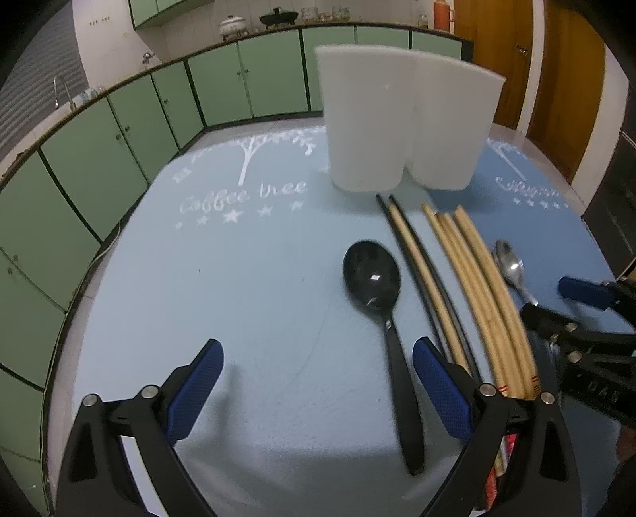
### Range to the surface at 154,138?
About 1149 mm

### Estimate the distance from the camera to the surface at 437,174.
About 187 mm

### Estimate how far from the lens the surface at 423,292 is.
About 139 mm

### From where the camera is, is the surface at 295,150 the more distant one compared to the surface at 295,333? Yes or no?
Yes

